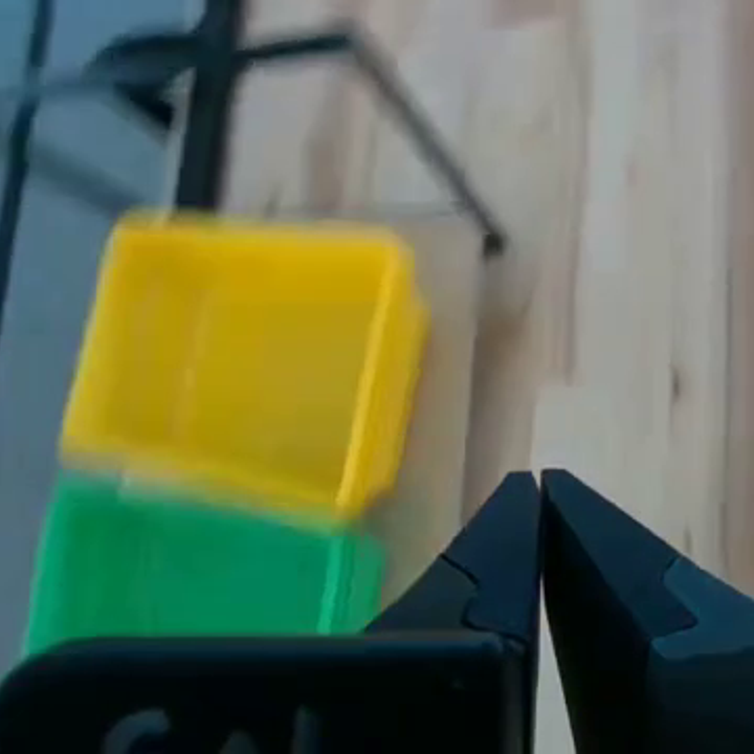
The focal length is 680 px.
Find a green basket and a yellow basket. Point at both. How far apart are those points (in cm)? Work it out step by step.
Green basket: pixel (164, 564), depth ≈ 33.9 cm
Yellow basket: pixel (248, 375), depth ≈ 35.0 cm
Offset across the image ≈ 10.2 cm
Depth offset = 35.0 - 33.9 = 1.1 cm
Straight-line distance = sqrt(offset across the image^2 + depth offset^2) = sqrt(10.2^2 + 1.1^2) = 10.3 cm
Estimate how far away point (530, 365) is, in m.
0.368
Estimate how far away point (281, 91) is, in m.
0.456
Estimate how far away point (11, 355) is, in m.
1.482
